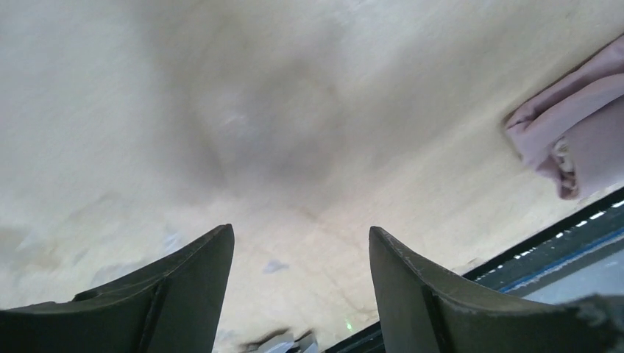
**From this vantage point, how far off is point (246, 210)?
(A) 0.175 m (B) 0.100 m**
A

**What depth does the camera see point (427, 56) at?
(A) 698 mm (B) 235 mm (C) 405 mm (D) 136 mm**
D

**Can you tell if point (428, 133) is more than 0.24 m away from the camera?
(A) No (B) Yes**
A

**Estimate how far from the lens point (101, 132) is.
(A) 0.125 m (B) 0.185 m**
A

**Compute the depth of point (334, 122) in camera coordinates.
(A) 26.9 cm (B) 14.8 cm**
B

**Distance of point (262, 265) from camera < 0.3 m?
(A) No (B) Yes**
B

